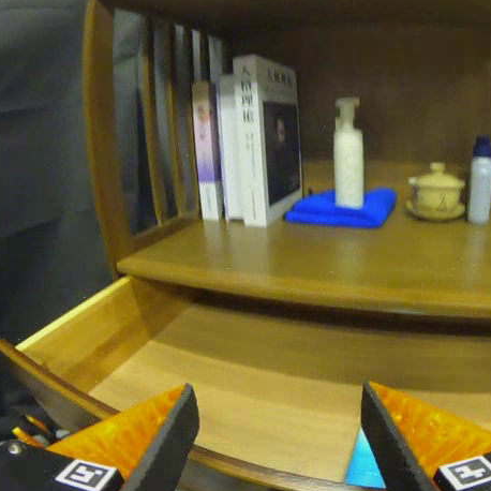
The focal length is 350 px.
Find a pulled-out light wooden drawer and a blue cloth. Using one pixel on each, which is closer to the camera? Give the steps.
Pulled-out light wooden drawer: pixel (273, 360), depth ≈ 35.8 cm
Blue cloth: pixel (316, 210), depth ≈ 49.0 cm
Compare the depths: 35.8 < 49.0
Closer to the camera: pulled-out light wooden drawer
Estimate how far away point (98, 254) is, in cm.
95.4
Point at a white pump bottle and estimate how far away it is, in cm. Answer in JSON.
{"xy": [345, 135], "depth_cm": 48.5}
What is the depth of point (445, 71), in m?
0.473
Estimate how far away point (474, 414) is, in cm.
24.4
